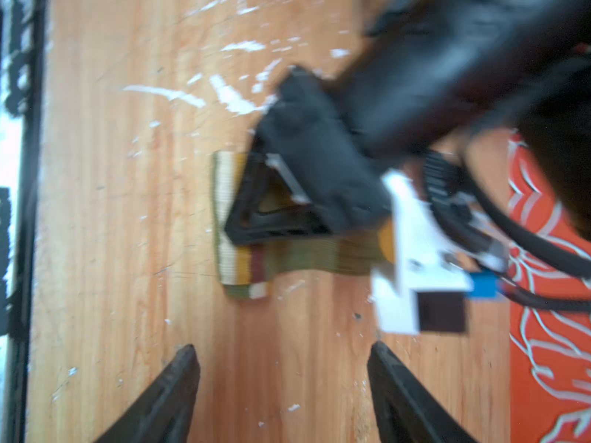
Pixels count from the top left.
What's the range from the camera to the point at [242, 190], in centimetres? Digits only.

14.2

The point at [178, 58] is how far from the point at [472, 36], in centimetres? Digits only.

17.7

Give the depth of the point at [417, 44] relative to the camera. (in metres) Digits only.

0.091

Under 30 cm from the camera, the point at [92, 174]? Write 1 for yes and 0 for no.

1

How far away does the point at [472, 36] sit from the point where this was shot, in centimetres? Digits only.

8.6

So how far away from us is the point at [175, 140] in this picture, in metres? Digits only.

0.173

